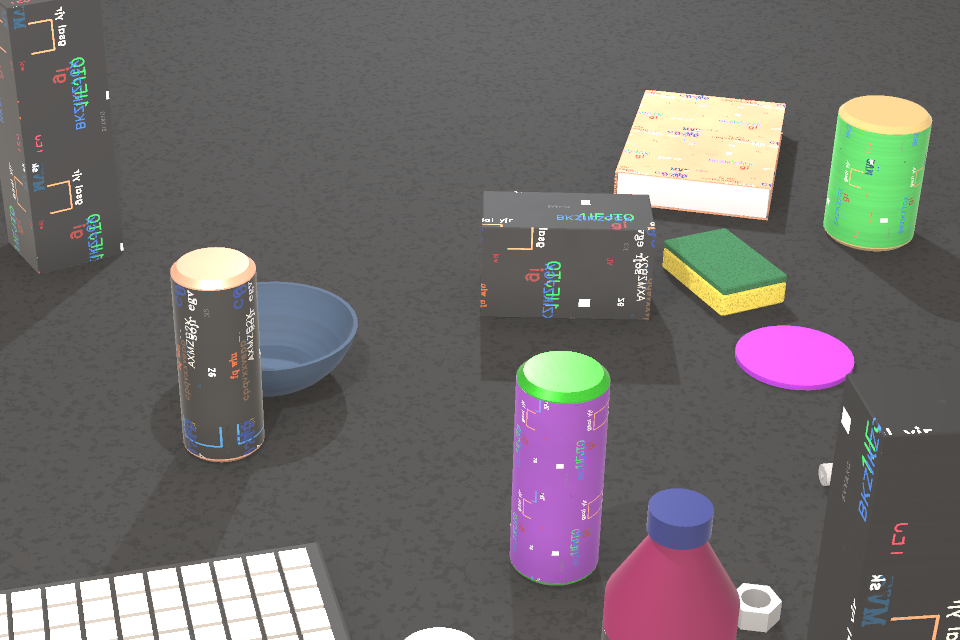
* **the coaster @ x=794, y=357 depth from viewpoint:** 1.22 m.
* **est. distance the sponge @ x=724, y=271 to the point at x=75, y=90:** 0.51 m.
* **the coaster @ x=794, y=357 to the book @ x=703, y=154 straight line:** 0.30 m.
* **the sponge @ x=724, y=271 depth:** 1.29 m.
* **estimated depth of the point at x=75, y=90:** 1.26 m.
